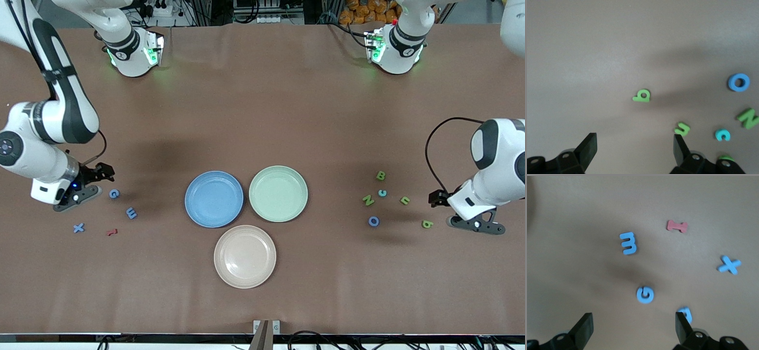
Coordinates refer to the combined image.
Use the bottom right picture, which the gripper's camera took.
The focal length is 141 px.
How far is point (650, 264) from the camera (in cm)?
25.8
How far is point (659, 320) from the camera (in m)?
0.279
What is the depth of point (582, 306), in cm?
28.2
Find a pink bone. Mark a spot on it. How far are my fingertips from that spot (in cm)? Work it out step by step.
Where the fingertips would meet: at (634, 314), depth ~ 16.4 cm
Pink bone: at (677, 226), depth ~ 23.6 cm
Ahead = object depth - fingertip depth = 23.6 - 16.4 = 7.2 cm
Right of the fingertips ~ 6.8 cm
Down from the fingertips ~ -12.2 cm
Total distance = sqrt(ahead**2 + right**2 + down**2) = sqrt(7.2**2 + 6.8**2 + (-12.2)**2) = 15.7 cm
